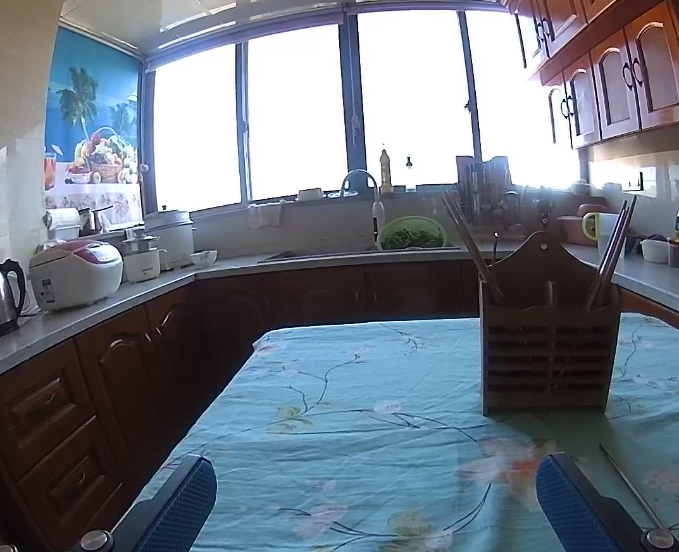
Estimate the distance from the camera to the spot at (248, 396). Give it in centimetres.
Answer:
47.4
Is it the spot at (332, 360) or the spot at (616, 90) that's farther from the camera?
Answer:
spot at (616, 90)
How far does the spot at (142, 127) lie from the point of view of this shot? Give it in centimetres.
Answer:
197.6
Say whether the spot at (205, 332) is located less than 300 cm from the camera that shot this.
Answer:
yes
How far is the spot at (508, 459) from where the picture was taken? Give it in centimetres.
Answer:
28.0
